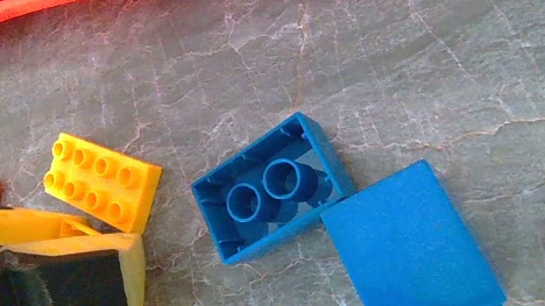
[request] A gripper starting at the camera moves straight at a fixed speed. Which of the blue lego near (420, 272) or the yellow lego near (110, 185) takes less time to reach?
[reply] the blue lego
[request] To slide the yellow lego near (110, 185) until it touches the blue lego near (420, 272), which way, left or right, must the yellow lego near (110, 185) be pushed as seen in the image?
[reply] right
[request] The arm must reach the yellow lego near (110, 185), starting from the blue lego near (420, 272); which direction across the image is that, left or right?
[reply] left
